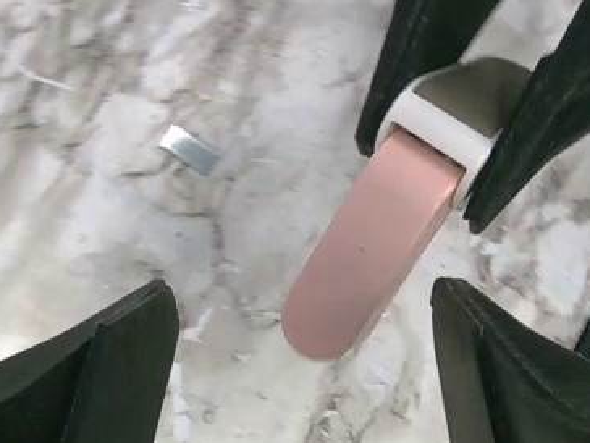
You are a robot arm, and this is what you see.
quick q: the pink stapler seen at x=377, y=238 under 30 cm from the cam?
Yes
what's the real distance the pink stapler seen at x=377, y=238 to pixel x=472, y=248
21 cm
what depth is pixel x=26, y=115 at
29 cm
